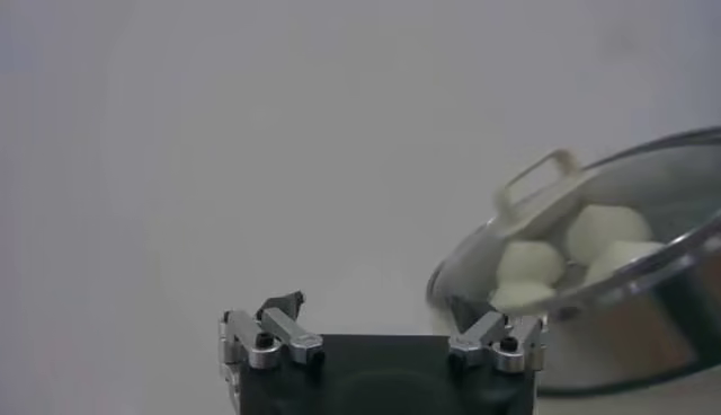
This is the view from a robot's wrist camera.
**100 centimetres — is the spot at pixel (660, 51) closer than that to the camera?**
yes

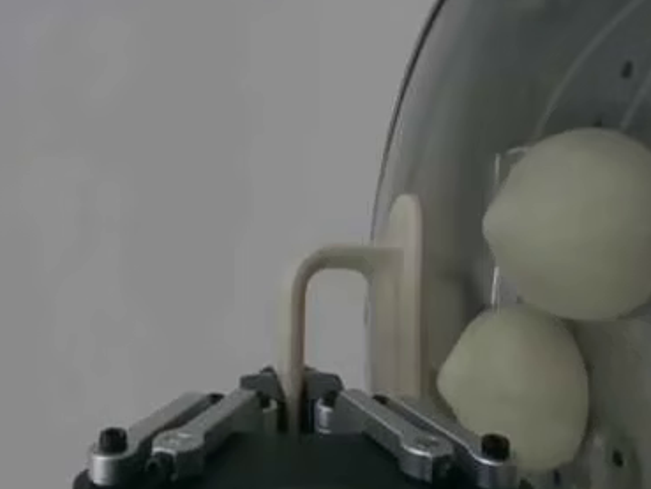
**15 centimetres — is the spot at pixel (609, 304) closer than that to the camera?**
no

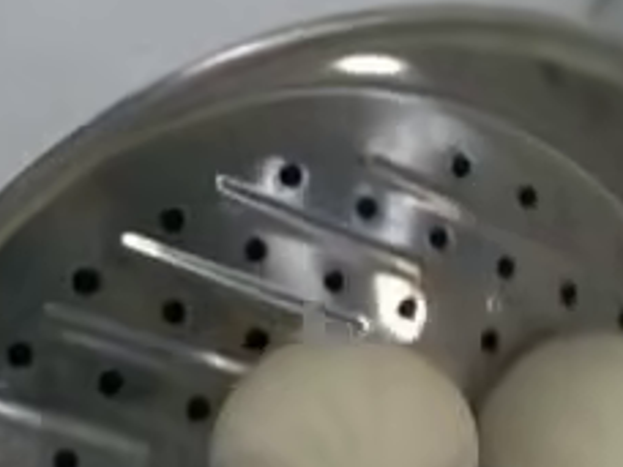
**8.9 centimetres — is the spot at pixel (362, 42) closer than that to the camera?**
no

